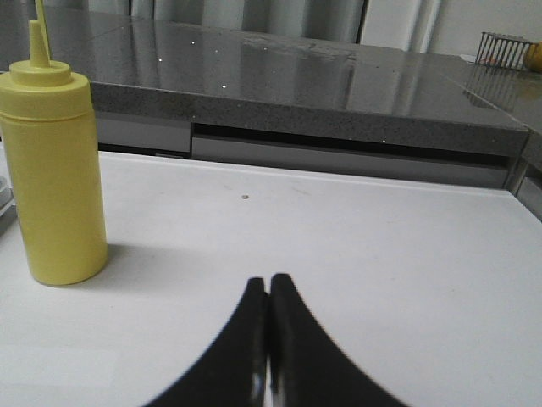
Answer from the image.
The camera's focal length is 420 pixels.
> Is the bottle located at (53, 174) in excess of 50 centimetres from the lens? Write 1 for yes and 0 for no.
0
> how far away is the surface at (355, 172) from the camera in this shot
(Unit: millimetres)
601
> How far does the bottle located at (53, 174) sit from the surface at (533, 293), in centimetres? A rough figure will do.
43
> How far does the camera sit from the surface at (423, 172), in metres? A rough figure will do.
0.60
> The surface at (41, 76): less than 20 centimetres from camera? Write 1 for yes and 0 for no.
0
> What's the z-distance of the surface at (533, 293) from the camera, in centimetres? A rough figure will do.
40
